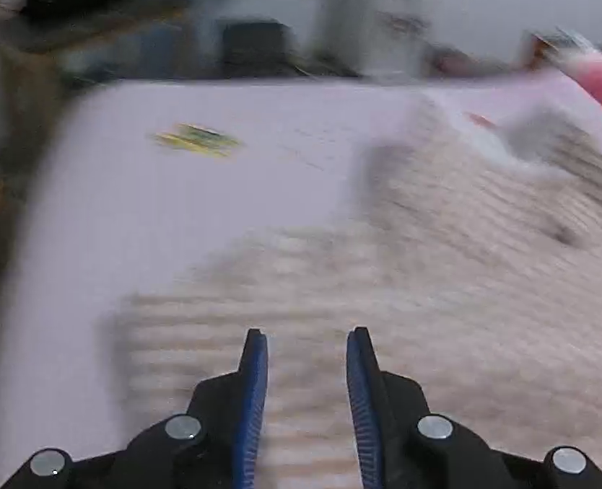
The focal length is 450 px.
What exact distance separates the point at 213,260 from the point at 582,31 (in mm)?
2098

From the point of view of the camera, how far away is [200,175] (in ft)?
0.965

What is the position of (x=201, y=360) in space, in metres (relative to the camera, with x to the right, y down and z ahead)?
(-0.040, 0.046, 0.171)

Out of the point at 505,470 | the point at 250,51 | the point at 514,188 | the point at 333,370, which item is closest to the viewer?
the point at 505,470

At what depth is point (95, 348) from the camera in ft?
0.647

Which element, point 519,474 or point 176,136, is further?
point 176,136

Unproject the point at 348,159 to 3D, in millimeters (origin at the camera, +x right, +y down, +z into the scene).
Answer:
(35, -63, 324)

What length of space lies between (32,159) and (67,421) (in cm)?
107.9

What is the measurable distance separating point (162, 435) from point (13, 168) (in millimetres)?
1187

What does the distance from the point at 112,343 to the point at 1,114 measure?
1.214 metres

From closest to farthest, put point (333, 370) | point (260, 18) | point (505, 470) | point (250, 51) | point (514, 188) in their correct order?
point (505, 470) → point (333, 370) → point (514, 188) → point (250, 51) → point (260, 18)

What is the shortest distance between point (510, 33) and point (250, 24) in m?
1.053

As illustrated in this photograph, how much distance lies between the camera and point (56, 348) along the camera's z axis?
195mm

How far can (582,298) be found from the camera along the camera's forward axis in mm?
205

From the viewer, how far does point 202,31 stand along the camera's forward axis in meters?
1.329

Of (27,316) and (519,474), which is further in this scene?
(27,316)

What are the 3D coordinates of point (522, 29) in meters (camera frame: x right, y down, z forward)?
(0.914, -0.880, 1.510)

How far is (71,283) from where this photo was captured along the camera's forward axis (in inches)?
8.82

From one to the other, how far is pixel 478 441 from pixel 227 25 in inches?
56.39

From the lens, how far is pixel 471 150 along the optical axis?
0.941ft

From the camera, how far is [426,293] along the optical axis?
205mm

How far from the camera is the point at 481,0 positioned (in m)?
1.402

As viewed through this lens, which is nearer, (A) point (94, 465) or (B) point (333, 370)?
(A) point (94, 465)
